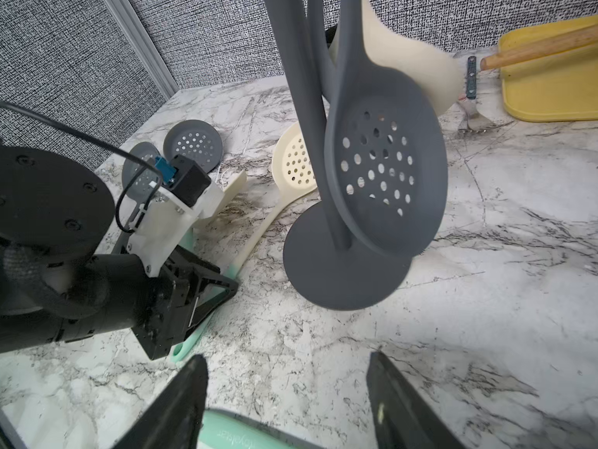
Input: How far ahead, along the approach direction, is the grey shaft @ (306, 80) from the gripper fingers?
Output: 11.8cm
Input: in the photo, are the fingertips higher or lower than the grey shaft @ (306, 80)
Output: Lower
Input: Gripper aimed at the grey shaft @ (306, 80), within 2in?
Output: No
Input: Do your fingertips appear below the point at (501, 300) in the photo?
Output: Yes
